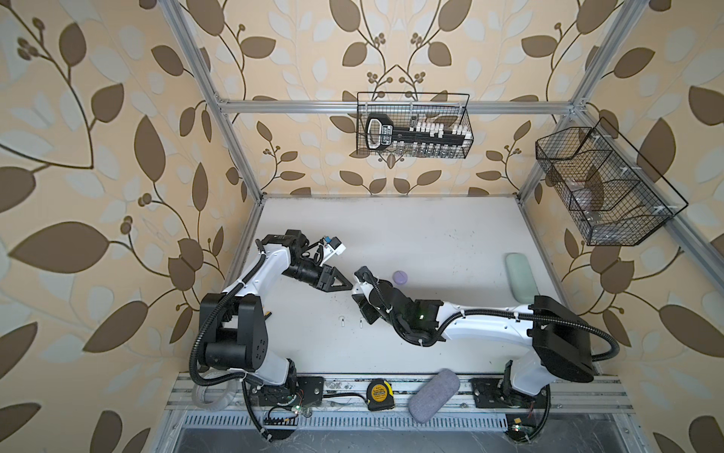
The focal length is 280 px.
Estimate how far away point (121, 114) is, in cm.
60.3
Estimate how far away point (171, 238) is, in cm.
75.4
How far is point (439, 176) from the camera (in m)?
1.185
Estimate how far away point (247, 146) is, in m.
1.077
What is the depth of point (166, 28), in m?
0.748
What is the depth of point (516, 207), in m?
1.188
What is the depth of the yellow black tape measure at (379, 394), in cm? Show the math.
Endpoints: (365, 394), (393, 394)
True size ≈ 7.2 cm
Apparent size = 393 - 365 = 28 px
Distance = focal length × true size / apparent size = 280 × 7.2 / 28 = 72.0 cm
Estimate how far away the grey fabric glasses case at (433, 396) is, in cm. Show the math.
Endpoints: (411, 418), (455, 374)
True size ≈ 16.3 cm
Apparent size = √((455 - 411)² + (418 - 374)²) = 62 px
Distance = focal length × true size / apparent size = 280 × 16.3 / 62 = 73.6 cm
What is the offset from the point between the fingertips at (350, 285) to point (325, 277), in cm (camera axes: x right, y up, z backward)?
-5.8, 3.6, 6.9
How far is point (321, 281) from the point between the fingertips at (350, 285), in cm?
10.5
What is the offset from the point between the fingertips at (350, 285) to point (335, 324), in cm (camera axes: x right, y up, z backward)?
-5.7, -14.5, -9.9
